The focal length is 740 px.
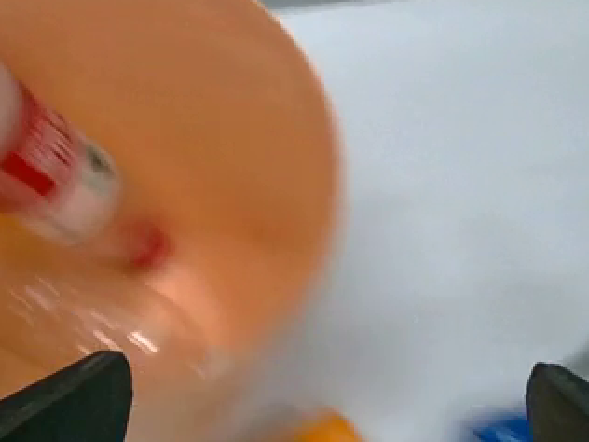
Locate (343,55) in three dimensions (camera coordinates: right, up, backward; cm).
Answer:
(4.7, 15.0, -68.5)

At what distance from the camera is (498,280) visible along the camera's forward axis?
596 mm

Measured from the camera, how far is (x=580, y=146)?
2.287ft

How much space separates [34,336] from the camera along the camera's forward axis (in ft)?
1.45

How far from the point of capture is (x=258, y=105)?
0.37 m

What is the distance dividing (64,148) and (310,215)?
13.5 cm

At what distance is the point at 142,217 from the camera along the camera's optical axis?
0.45 meters

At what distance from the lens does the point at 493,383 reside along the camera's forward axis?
54.8 cm

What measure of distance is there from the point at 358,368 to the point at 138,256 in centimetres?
18.0

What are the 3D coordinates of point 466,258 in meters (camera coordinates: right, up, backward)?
(0.144, -0.031, -0.601)

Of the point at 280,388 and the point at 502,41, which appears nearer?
the point at 280,388

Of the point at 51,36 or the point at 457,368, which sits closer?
the point at 51,36

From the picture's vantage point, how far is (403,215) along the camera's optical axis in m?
0.61

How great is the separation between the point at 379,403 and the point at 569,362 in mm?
171

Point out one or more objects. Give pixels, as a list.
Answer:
- clear red-labelled bottle (10, 155)

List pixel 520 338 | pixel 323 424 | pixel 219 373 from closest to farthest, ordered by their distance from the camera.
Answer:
pixel 219 373 → pixel 323 424 → pixel 520 338

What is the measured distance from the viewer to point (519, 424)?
472mm

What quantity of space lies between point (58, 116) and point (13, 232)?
8.4cm
